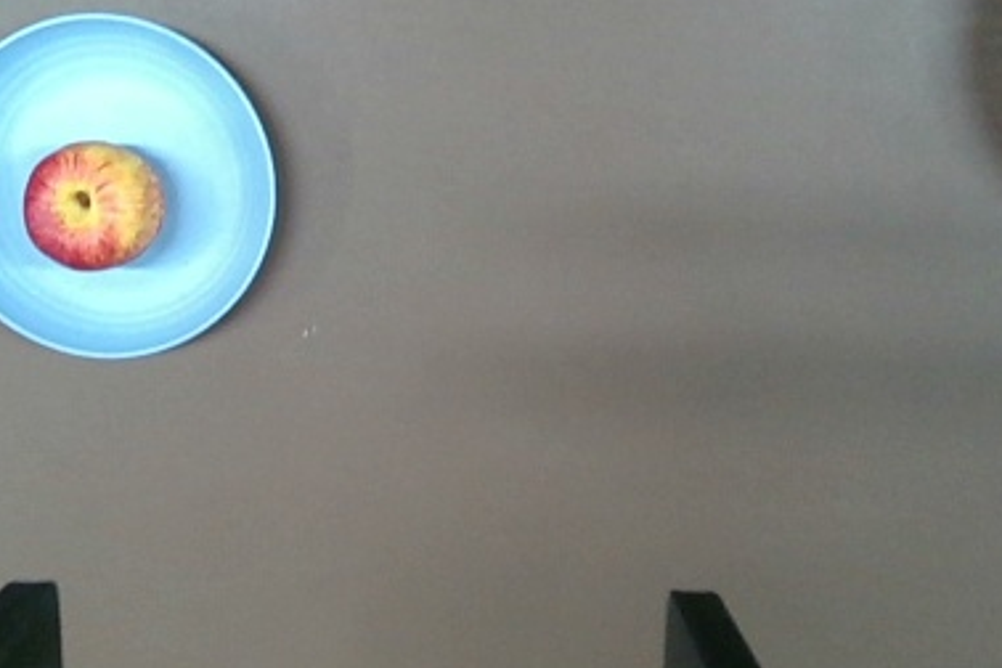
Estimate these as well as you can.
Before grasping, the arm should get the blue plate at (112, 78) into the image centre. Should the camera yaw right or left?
Left.

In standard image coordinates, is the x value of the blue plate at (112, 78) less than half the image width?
Yes.

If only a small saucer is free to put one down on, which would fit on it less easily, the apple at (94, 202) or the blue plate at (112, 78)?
The blue plate.

